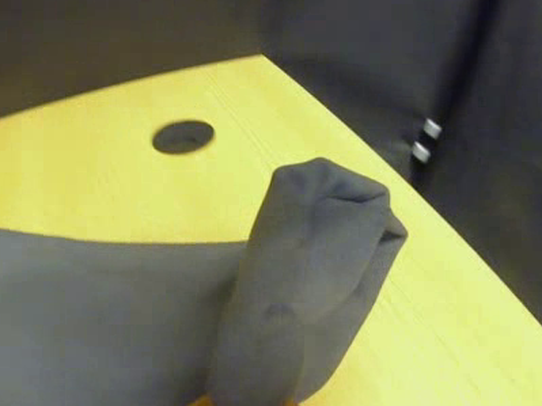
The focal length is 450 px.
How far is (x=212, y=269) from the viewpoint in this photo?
0.235 metres

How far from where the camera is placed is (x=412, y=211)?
28.4 centimetres

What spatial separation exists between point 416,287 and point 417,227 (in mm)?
52

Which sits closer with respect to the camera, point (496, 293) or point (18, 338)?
point (18, 338)

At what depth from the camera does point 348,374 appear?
195mm

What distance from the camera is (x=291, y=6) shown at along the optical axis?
1.393 ft

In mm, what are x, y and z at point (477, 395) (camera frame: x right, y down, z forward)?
(105, 107, 181)

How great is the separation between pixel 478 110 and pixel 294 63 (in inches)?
9.69

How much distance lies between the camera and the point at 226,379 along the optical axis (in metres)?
0.136

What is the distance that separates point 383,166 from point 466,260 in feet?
0.357

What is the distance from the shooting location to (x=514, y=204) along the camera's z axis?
1.718ft

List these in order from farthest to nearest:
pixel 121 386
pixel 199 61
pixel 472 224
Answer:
pixel 472 224
pixel 199 61
pixel 121 386

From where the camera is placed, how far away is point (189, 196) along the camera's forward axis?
0.968ft

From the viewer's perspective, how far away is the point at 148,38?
0.394 metres

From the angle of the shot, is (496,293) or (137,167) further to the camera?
(137,167)

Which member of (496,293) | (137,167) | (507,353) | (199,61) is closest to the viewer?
(507,353)

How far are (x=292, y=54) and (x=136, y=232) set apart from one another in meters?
0.322

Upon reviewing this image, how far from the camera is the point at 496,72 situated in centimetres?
46.5

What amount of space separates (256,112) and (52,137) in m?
0.186

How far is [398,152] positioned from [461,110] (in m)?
0.122

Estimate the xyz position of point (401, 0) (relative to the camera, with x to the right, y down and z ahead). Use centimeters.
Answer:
(15.4, -26.5, 44.0)

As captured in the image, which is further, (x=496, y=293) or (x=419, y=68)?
(x=419, y=68)

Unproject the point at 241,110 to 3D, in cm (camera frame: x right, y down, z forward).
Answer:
(-2.6, -9.5, 38.5)
